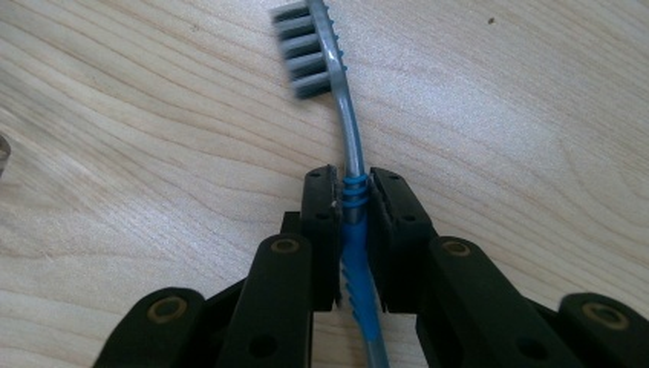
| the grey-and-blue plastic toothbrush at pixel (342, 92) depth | 3.8 inches |
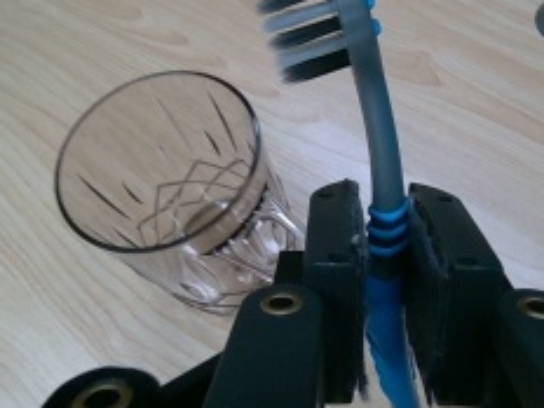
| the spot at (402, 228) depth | 3.6 inches |
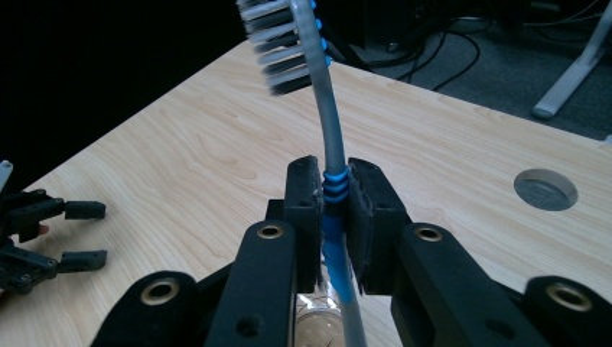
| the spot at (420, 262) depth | 2.5 inches |
